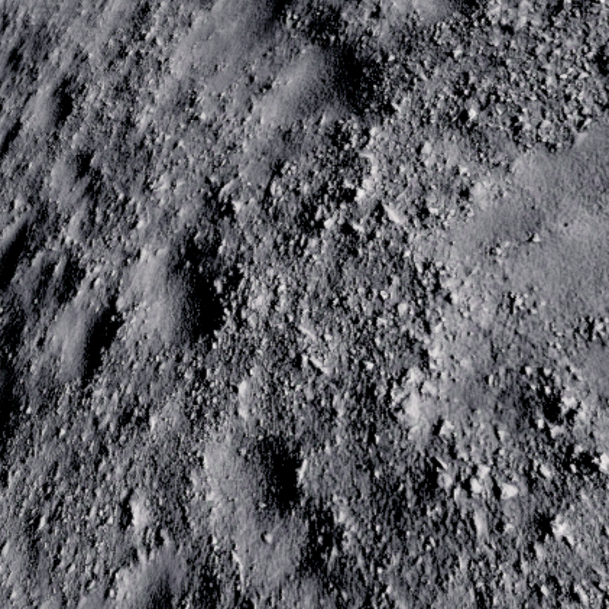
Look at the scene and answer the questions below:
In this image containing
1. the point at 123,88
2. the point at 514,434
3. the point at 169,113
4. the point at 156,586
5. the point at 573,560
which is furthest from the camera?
the point at 123,88

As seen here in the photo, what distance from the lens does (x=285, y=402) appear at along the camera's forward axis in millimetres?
2847

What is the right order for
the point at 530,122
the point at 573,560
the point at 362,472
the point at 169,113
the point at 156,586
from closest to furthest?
the point at 573,560
the point at 362,472
the point at 156,586
the point at 530,122
the point at 169,113

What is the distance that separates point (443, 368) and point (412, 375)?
0.17 metres

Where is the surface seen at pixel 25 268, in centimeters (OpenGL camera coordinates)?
(-291, 38, -466)

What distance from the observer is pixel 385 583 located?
7.44 ft

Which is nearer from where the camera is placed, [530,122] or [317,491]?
[317,491]

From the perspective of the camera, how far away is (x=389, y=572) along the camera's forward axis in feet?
7.48

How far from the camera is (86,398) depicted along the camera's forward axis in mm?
3561

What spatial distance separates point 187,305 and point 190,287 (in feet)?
0.53

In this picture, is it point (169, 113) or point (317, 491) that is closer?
point (317, 491)

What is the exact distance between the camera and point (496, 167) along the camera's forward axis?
290 centimetres

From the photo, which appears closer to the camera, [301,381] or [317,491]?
[317,491]

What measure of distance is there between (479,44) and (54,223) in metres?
4.28

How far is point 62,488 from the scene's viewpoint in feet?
10.8

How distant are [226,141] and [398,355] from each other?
2.58 meters

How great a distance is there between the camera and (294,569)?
8.05ft

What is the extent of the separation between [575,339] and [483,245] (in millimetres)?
704

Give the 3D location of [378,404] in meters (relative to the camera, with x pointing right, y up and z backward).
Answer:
(0.40, -0.55, -2.62)

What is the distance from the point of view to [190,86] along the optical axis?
4.70 metres

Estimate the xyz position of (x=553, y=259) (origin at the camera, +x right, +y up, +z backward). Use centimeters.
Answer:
(133, 24, -255)

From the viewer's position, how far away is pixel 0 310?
14.9 ft

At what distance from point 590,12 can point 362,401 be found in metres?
2.92
